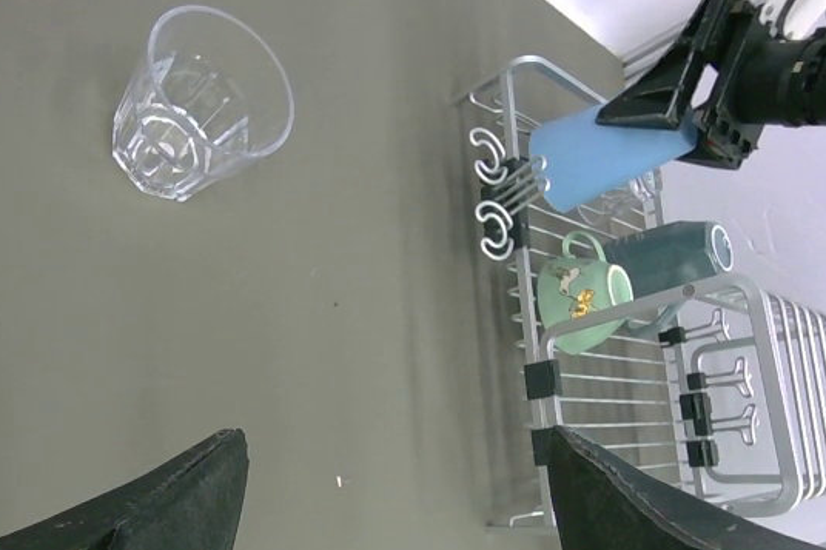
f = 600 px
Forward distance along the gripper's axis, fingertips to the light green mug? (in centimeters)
32.2 cm

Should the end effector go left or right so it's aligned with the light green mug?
right

